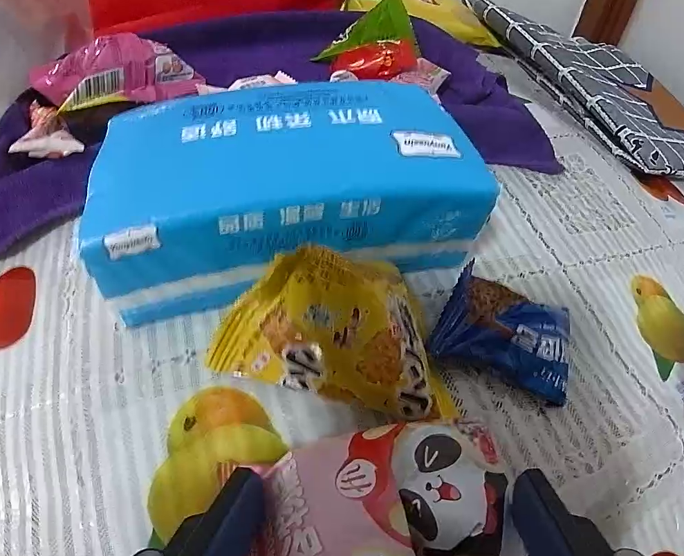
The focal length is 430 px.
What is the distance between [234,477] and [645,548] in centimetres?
16.1

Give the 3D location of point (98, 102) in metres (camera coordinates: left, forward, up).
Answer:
(0.146, 0.210, 0.112)

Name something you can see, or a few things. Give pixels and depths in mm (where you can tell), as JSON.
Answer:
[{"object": "folded checked cloth", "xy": [603, 85]}, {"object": "blue tissue pack", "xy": [285, 188], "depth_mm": 137}, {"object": "blue snack", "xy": [513, 334], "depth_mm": 155}, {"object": "yellow snack", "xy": [341, 334], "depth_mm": 119}, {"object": "purple cloth", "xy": [256, 49], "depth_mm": 338}, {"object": "fruit-print tablecloth", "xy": [15, 437]}]

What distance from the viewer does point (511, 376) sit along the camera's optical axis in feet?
0.503

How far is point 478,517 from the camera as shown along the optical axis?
0.091 m

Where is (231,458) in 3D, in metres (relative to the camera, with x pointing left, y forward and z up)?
(0.039, 0.132, -0.060)

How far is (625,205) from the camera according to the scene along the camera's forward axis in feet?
0.843

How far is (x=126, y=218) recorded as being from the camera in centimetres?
12.5

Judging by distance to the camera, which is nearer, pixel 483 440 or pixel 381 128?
pixel 483 440

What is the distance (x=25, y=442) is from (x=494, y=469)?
173 millimetres

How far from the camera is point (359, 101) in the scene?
6.73 inches

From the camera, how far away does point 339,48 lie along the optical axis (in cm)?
31.1

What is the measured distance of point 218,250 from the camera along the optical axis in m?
0.143

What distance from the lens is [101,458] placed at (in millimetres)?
127

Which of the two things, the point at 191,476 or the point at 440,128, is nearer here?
the point at 191,476

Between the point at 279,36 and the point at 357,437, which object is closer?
the point at 357,437

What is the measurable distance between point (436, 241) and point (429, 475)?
0.330 feet

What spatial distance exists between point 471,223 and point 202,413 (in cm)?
12.6
